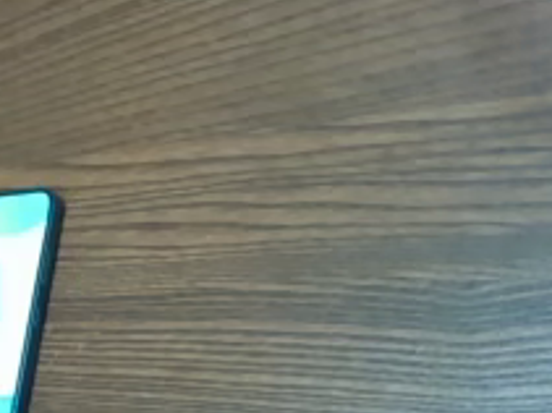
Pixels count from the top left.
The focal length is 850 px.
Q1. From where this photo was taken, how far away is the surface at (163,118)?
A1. About 40.0 centimeters from the camera.

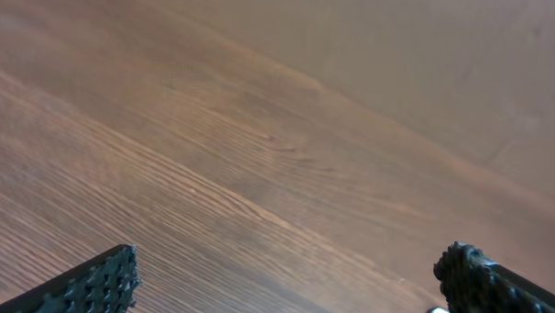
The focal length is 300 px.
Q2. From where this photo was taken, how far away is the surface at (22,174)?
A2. About 25.2 centimeters from the camera.

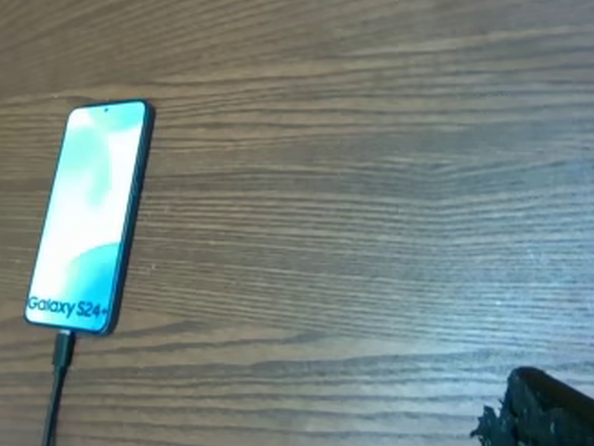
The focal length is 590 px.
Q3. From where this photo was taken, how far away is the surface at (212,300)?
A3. About 34.1 centimeters from the camera.

